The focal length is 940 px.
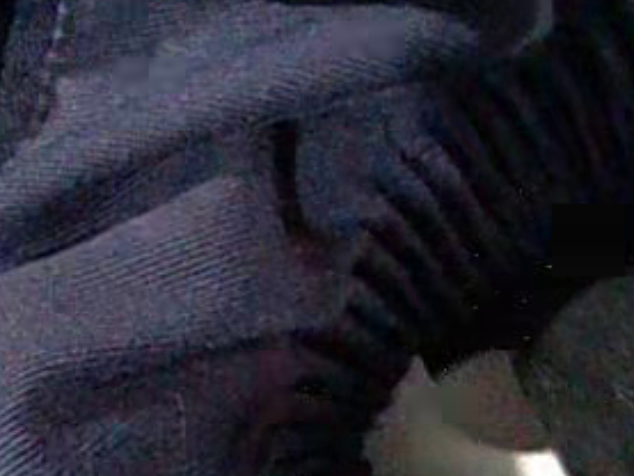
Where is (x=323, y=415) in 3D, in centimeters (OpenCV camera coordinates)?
(0.1, 1.7, 8.8)

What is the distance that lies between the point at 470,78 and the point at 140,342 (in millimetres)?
36

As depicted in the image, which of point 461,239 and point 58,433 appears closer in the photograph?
point 58,433

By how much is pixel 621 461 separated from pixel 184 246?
4.2 cm

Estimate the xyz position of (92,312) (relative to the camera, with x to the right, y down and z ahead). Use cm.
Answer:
(-1.8, 0.6, 7.4)

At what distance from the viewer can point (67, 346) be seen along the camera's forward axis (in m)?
0.072

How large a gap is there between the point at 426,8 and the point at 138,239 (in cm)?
3.1

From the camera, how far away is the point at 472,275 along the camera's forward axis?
3.82 inches

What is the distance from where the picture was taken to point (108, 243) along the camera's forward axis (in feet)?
0.253

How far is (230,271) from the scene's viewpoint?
0.078 meters

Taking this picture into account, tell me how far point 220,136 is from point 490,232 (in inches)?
1.21

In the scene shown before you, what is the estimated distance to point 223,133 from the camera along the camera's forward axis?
0.077 metres

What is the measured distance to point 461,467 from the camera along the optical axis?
115 mm

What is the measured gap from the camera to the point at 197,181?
3.08 inches

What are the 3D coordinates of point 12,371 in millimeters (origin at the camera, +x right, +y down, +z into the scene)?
(-24, 11, 70)

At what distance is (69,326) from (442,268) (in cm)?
3.8

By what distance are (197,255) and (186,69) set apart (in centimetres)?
1.6

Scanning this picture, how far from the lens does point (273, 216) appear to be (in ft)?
0.261

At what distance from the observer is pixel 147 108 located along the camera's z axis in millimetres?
78
